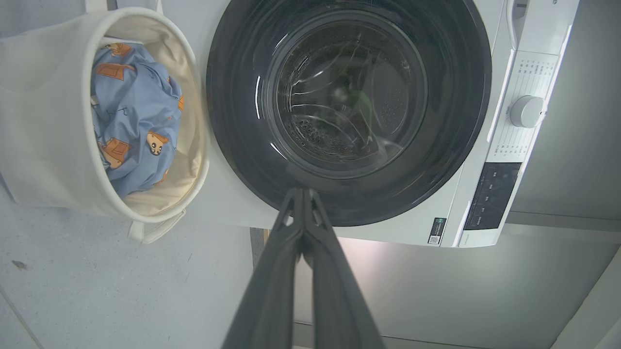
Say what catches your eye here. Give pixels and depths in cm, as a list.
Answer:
- perforated steel drum [339, 125]: 49.4 cm
- white dial [526, 111]: 41.7 cm

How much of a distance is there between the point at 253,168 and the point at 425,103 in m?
0.35

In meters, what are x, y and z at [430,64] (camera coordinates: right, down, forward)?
(0.207, -0.182, 0.408)

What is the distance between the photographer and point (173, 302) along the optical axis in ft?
2.54

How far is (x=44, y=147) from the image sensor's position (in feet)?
0.88

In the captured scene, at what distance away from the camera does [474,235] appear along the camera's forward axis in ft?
1.72

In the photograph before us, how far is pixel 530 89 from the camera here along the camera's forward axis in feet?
1.35

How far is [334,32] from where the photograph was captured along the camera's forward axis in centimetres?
43.3

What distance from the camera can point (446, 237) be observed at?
527mm

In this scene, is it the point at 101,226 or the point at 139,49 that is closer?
the point at 139,49

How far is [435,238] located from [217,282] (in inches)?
38.18

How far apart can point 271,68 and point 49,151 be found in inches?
13.68

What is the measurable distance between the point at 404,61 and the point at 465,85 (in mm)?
109

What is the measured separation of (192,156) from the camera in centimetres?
48.8

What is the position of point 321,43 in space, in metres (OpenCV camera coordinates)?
(0.021, -0.237, 0.445)

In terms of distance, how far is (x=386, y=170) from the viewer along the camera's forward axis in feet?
1.54

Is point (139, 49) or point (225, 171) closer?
point (139, 49)
